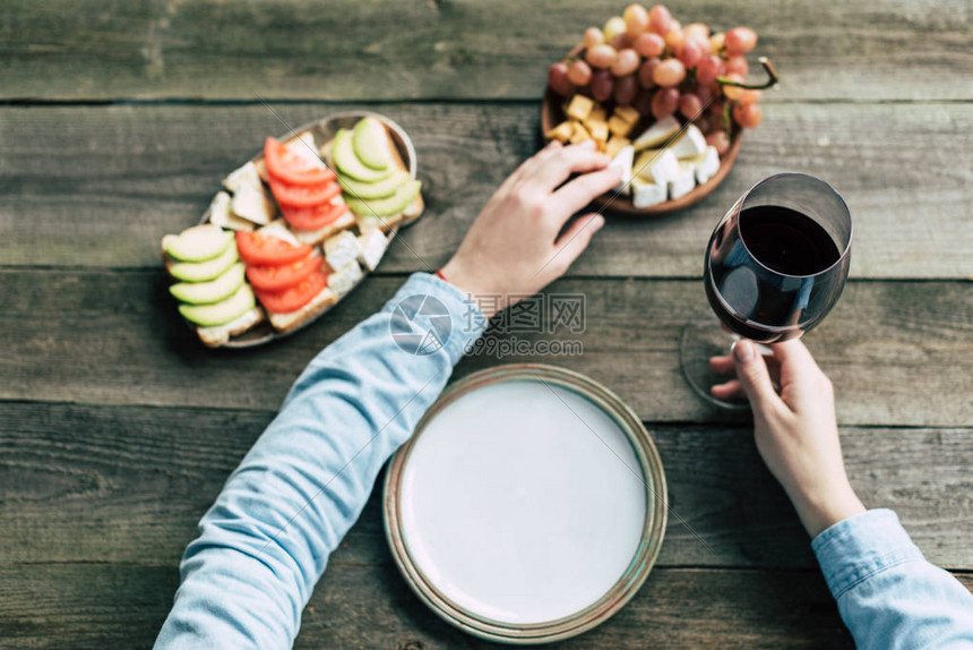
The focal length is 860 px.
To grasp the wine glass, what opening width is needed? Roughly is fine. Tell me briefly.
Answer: About 0.09 meters, judging by the image.
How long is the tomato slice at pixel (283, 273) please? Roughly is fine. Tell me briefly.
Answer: It's about 0.06 meters long.
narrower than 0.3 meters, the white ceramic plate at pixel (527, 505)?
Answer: Yes.
